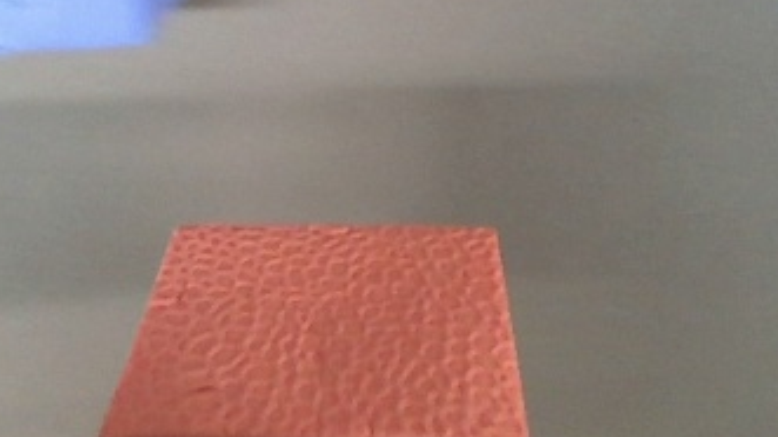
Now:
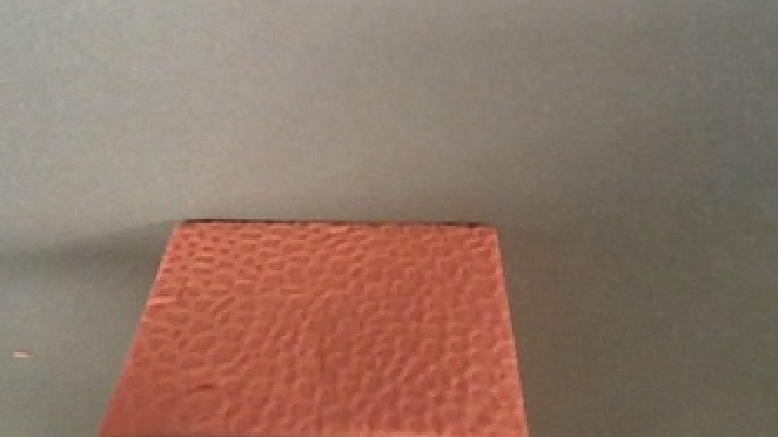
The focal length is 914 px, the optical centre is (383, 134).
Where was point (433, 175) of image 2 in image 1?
[110, 155]
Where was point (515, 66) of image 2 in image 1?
[151, 93]
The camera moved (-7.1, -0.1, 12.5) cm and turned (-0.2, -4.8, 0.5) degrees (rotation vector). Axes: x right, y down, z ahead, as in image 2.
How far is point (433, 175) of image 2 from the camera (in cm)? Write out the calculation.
In image 1: (110, 155)
Lens distortion: small
Corrected for the turn = (110, 155) rotated by (0.2, 4.8, -0.5) degrees = (192, 153)
Shift in x = 192 - 433 = -241 px
Pixels from centre = 192 - 383 = -191 px
Depth = (focal length · move right - pixels from centre · move ahead) / shift = (914 · (-7.1) - (-191) · 12.5) / (-241) = (-6489.4 - (-2387.5)) / (-241) = -4101.9 / (-241) = 17.0 cm
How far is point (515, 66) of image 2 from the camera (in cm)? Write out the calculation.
In image 1: (151, 93)
Lens distortion: small
Corrected for the turn = (151, 93) rotated by (0.2, 4.8, -0.5) degrees = (231, 92)
Shift in x = 231 - 515 = -284 px
Pixels from centre = 231 - 383 = -152 px
Depth = (focal length · move right - pixels from centre · move ahead) / shift = (914 · (-7.1) - (-152) · 12.5) / (-284) = (-6489.4 - (-1900)) / (-284) = -4589.4 / (-284) = 16.2 cm
